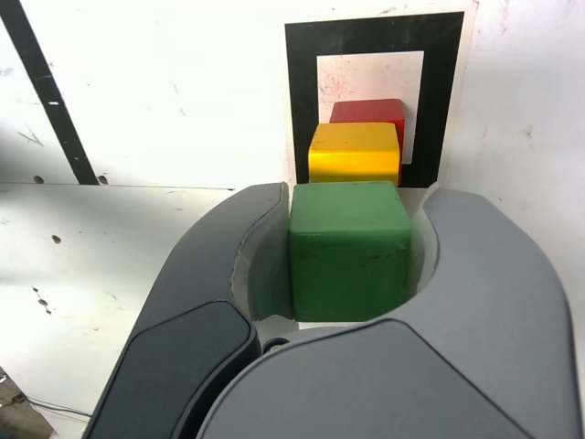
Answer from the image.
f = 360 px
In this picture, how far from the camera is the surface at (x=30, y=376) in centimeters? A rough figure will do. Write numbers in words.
fifty-three centimetres
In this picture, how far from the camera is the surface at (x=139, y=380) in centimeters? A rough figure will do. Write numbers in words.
six centimetres
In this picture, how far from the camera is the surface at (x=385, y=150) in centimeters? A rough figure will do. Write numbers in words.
sixteen centimetres
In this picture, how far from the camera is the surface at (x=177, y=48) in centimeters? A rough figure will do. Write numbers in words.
twenty-three centimetres
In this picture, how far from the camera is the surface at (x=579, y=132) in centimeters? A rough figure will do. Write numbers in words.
twenty-one centimetres
